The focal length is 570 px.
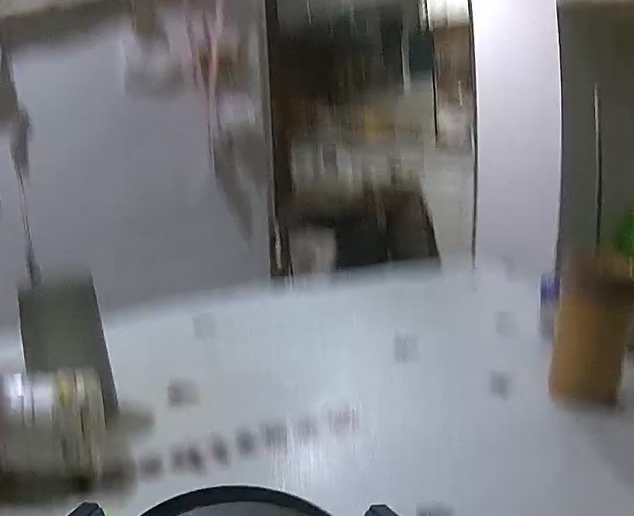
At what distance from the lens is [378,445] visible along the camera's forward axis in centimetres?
39.0

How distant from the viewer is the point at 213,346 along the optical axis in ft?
1.901

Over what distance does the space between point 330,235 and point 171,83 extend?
0.546 m

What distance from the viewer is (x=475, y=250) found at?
89.35 inches

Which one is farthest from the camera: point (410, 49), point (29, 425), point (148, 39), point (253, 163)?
point (410, 49)

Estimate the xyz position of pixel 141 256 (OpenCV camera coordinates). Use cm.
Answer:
(-40.1, -1.0, 127.7)

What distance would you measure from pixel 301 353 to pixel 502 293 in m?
0.366

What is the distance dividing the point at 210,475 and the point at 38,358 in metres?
0.163

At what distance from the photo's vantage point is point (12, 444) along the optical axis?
305 mm

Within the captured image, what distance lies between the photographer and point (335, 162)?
123.02 inches

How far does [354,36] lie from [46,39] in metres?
2.288

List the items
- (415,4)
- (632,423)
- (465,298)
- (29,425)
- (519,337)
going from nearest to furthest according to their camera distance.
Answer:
(29,425)
(632,423)
(519,337)
(465,298)
(415,4)

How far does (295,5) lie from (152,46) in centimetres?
241.8

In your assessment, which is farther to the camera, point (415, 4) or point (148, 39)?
point (415, 4)

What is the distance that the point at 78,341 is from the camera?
404 millimetres

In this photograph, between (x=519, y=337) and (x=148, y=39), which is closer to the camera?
(x=519, y=337)

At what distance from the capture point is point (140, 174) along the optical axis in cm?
124.4

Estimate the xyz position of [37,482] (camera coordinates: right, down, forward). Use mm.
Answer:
(-189, 147, 331)

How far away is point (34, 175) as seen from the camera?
1.127 meters

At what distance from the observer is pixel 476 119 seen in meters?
2.173

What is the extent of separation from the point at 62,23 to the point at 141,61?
20.2 centimetres

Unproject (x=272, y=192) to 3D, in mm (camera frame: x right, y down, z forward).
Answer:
(-108, -164, 1415)
